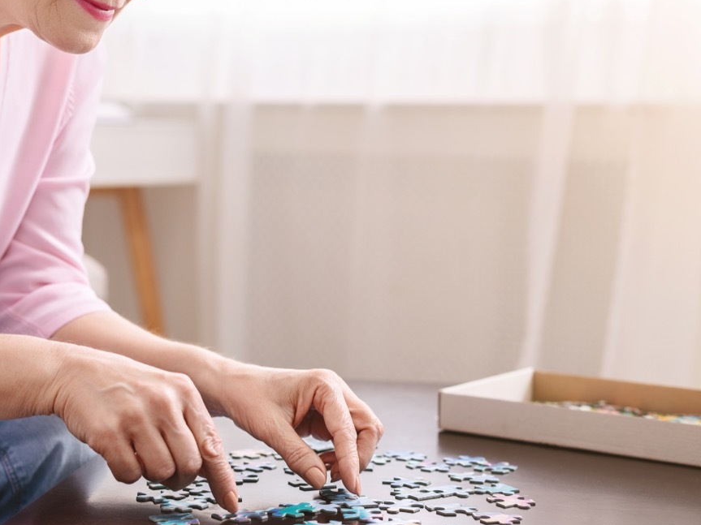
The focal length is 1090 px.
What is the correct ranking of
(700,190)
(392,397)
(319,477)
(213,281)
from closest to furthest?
(319,477) → (392,397) → (700,190) → (213,281)

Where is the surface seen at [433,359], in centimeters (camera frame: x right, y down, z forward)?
(23, 27, 304)

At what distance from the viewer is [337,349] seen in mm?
3133

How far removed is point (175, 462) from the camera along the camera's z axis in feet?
2.96

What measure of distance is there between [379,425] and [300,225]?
2.12 m

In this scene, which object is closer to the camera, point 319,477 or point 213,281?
point 319,477

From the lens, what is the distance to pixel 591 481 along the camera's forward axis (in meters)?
1.07

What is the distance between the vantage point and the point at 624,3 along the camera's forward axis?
274 centimetres

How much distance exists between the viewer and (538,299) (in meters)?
2.85

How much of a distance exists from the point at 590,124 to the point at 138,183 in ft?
3.98

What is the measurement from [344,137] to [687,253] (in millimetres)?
982

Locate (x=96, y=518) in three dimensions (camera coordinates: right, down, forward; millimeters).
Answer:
(-210, 212, 888)

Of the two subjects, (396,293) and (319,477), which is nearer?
(319,477)

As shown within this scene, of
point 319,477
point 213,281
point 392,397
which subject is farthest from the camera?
point 213,281

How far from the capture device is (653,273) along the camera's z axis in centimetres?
274

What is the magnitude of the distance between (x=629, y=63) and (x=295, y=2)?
0.93m

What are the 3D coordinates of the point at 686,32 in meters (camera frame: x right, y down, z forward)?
(0.82, -0.56, 2.70)

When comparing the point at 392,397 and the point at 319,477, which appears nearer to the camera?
the point at 319,477

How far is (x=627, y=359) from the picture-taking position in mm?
2763

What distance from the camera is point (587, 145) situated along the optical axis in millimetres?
2821

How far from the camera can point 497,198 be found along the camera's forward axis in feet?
9.69

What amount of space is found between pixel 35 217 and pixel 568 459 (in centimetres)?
74

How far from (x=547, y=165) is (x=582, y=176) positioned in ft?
0.31
